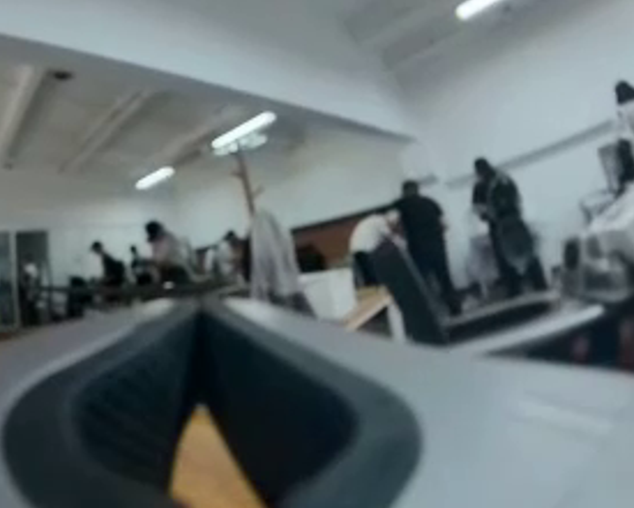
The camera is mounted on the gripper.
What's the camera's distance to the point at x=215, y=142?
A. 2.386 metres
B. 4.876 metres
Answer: B
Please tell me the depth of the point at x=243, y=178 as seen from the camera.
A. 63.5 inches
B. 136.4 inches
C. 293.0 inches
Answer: A
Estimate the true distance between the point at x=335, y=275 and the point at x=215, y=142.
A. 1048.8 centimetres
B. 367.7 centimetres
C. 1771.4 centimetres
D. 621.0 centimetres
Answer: B
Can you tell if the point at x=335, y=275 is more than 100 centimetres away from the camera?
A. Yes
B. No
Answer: A
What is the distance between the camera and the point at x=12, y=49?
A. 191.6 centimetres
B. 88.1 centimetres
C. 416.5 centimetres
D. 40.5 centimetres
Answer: B
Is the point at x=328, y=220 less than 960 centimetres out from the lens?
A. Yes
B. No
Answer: A
